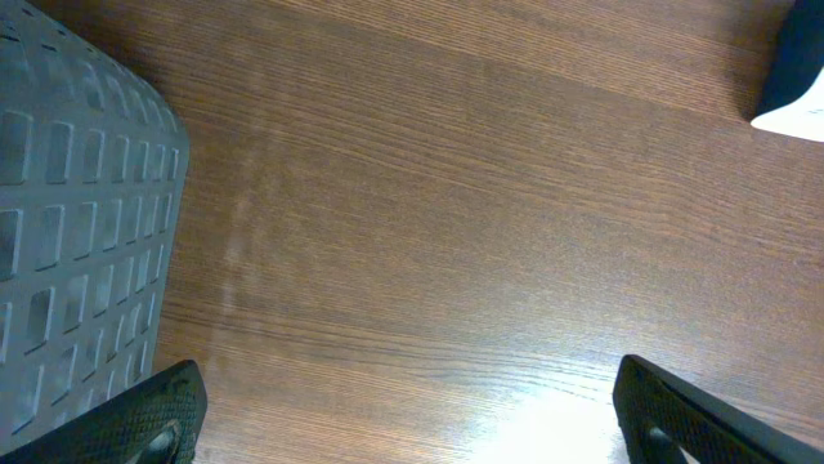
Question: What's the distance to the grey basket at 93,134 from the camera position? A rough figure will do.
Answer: Roughly 20 cm

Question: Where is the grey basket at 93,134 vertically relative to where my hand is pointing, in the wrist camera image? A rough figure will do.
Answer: Up by 3 cm

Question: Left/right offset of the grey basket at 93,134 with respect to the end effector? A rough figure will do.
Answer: Left by 15 cm

